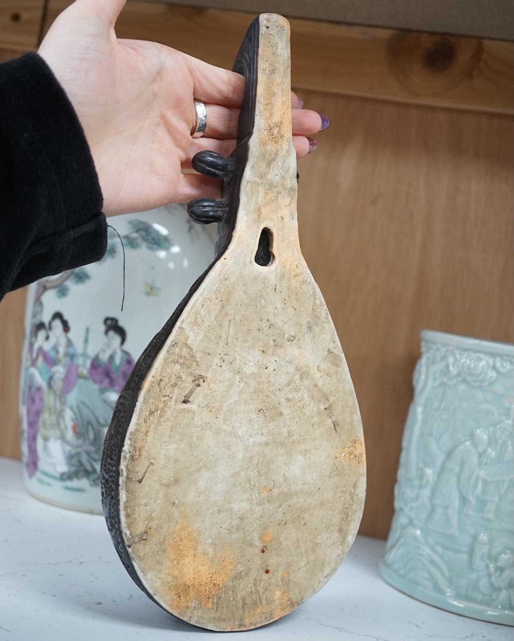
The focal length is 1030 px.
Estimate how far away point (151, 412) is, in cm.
49.3
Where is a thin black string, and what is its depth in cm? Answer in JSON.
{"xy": [124, 265], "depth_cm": 58.7}
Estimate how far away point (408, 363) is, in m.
0.702
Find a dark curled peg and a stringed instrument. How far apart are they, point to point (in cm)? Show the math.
Dark curled peg: at (213, 165), depth ≈ 53.8 cm
Stringed instrument: at (240, 399), depth ≈ 51.3 cm
Gap in the image plane ≈ 12.2 cm
Depth gap = 53.8 − 51.3 = 2.5 cm
Total distance = √(gap in the image plane² + depth gap²) = √(12.2² + 2.5²) = 12.5 cm
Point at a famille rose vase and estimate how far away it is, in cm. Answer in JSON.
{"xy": [97, 345], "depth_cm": 64.7}
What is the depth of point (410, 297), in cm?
70.5
